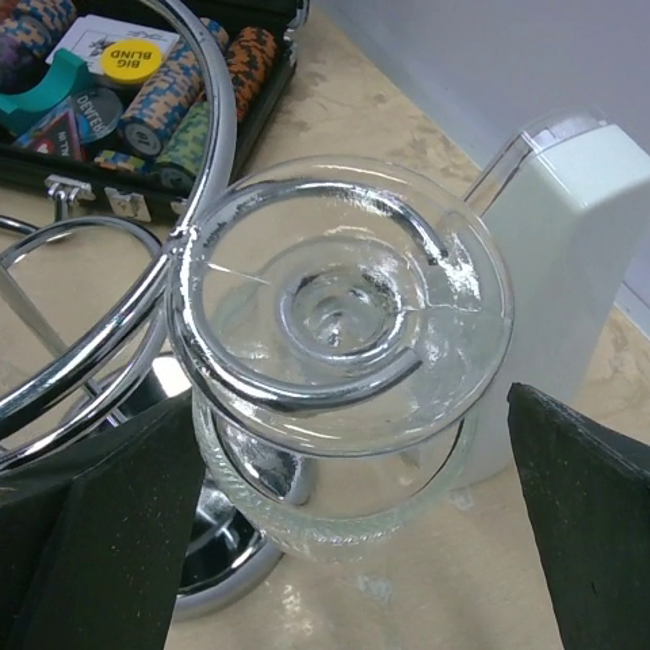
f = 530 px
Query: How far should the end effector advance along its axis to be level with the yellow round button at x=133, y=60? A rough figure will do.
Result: Around 0.37 m.
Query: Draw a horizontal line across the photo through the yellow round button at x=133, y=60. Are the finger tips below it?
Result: Yes.
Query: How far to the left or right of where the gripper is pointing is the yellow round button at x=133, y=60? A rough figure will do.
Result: Left 0.19 m.
